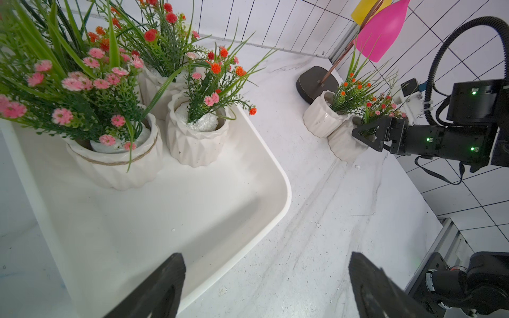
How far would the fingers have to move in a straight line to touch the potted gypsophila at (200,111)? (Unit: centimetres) 18.2 centimetres
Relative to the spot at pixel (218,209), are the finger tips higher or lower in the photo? lower
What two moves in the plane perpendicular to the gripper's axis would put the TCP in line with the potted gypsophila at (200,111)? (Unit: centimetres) 7.8 centimetres left and 3.8 centimetres up
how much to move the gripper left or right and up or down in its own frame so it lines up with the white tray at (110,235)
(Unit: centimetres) 18.4 centimetres left and 8.5 centimetres down
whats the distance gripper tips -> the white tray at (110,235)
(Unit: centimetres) 22.2 centimetres
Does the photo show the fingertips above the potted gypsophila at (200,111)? no
